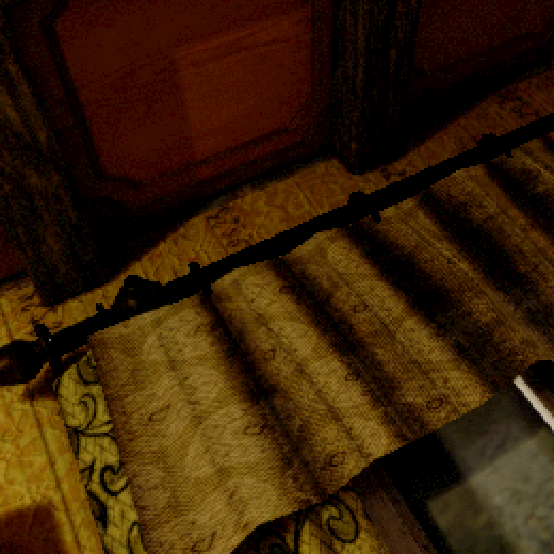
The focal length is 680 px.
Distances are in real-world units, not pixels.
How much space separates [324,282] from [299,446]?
34 centimetres

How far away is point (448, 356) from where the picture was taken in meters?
1.30

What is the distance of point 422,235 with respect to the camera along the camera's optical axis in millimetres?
1453

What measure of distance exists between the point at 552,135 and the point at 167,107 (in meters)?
0.93

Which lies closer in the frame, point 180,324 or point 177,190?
point 180,324

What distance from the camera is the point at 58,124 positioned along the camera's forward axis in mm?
1425

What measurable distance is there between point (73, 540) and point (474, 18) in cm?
156

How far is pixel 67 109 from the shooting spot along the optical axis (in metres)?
1.41

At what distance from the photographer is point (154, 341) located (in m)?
1.33

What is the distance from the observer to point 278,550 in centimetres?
117

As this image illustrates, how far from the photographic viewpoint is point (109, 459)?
126cm

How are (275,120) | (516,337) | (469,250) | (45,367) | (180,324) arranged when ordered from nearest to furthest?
(516,337)
(180,324)
(469,250)
(45,367)
(275,120)

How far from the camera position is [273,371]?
1.30 m

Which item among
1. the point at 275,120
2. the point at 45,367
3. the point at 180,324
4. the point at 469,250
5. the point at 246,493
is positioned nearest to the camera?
the point at 246,493

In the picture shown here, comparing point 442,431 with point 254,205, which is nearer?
point 442,431

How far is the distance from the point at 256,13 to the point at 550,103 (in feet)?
3.38

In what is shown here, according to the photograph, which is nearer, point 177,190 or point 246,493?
point 246,493

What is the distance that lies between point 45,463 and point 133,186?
0.64 m

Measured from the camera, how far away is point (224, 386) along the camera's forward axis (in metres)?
1.27

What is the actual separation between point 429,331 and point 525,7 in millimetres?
1091

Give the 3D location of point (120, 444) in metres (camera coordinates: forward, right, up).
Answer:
(1.22, -0.26, -0.28)

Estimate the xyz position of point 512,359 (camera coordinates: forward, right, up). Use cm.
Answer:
(125, 44, -15)

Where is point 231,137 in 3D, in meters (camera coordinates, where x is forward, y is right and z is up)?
(1.69, -0.11, 0.35)
